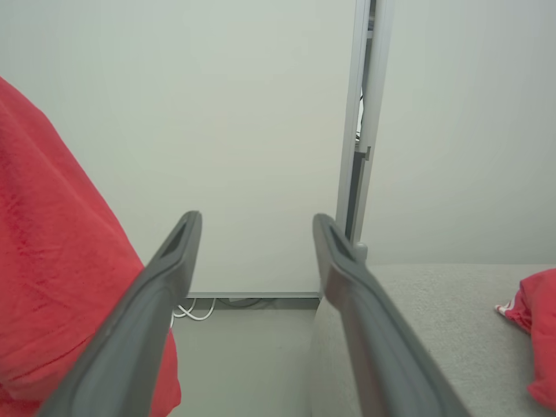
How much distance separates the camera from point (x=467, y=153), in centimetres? 70.2
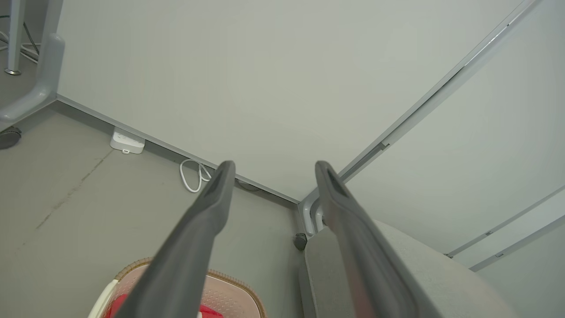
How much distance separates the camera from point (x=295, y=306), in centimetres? 66.1
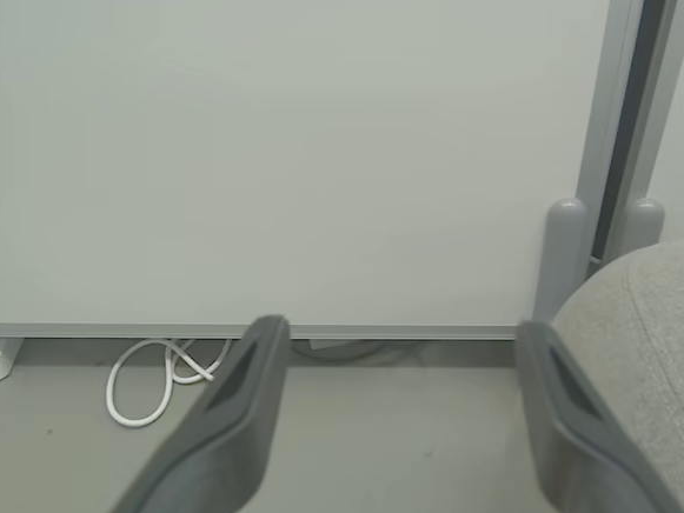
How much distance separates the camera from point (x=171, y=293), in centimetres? 67.9
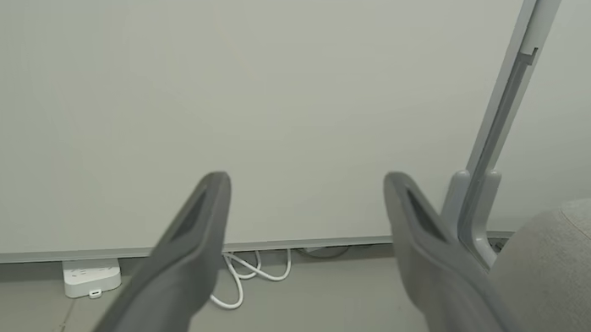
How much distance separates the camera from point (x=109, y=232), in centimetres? 74.0
